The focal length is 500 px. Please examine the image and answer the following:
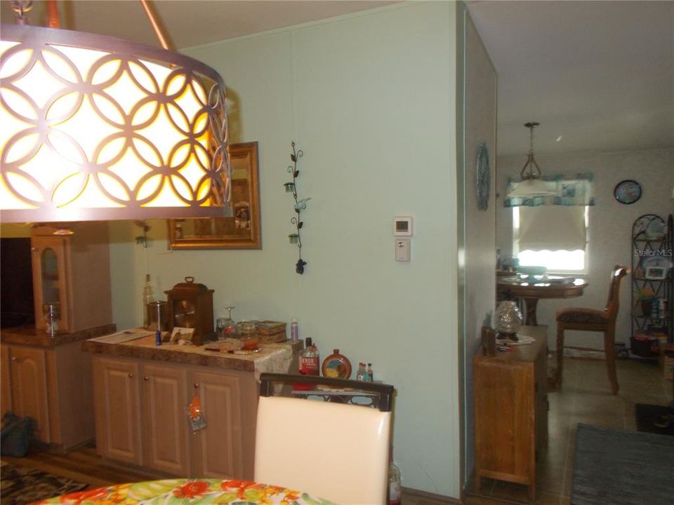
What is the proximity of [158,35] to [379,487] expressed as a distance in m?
1.27

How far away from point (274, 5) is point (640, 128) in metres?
4.09

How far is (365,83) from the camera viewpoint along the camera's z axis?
2.64 metres

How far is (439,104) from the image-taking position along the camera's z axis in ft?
8.12

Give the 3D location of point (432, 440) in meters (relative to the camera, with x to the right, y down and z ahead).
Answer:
(0.50, 0.98, 2.59)

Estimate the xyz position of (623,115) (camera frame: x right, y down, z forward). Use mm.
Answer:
(2593, -1241, 4496)

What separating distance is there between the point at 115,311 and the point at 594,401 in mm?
3927

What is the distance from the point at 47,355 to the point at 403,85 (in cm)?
271

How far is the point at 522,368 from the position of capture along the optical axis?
2.54 metres

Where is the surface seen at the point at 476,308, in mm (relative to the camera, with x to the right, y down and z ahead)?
(832, 337, 2969)

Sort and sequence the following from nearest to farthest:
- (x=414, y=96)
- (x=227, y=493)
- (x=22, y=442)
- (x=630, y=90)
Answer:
(x=227, y=493)
(x=414, y=96)
(x=22, y=442)
(x=630, y=90)

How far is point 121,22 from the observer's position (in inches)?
107

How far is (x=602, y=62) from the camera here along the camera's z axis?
3262 mm

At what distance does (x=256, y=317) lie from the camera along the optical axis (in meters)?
3.04

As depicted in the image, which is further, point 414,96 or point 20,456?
point 20,456

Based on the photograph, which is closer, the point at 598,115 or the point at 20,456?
the point at 20,456

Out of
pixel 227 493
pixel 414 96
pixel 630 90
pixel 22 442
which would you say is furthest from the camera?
pixel 630 90

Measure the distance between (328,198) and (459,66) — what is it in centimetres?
96

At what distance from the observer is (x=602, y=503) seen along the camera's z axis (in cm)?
264

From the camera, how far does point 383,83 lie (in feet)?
8.54

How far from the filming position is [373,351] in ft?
8.89

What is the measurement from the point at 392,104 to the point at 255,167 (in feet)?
2.93

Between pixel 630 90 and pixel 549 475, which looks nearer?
pixel 549 475
